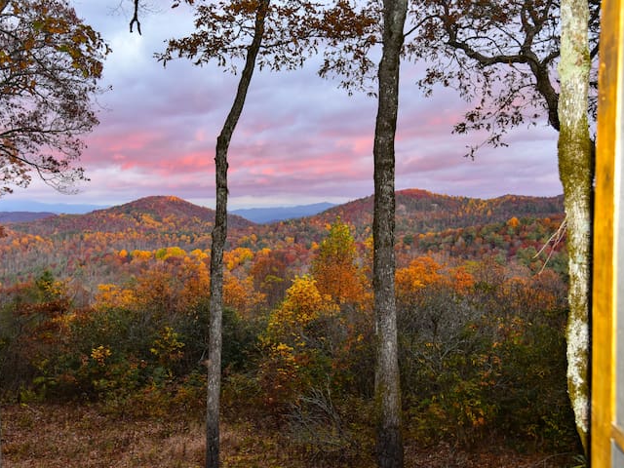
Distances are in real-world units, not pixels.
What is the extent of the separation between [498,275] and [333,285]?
19.8 meters

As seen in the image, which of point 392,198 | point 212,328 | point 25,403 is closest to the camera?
point 392,198

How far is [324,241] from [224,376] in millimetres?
27671

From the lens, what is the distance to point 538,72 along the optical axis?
6.90 metres

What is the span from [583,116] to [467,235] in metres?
57.6

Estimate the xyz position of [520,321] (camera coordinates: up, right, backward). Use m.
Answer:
(-2.05, 4.87, -9.83)

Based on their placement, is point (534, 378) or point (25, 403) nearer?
point (534, 378)

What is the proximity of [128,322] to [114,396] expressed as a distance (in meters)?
3.17

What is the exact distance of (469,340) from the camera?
9.28 m

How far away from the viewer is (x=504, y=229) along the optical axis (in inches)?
2011

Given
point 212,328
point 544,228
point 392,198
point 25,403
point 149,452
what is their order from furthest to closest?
point 544,228 → point 25,403 → point 149,452 → point 212,328 → point 392,198

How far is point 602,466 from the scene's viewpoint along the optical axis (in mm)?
1155

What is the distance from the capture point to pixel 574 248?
1.70 m

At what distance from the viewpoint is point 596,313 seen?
1.21 metres

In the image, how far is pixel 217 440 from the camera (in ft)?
23.7

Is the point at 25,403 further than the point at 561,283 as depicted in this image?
No

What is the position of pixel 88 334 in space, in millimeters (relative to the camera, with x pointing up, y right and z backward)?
(-3689, -8179, -14896)

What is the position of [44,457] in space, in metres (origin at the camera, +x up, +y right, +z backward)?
(-4.92, -5.89, -8.94)

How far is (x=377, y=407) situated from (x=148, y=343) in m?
11.3

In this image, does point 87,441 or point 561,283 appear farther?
point 561,283

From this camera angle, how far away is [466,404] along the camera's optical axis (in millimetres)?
7481

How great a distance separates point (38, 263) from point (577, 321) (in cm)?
8618

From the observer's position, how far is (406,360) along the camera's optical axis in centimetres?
936
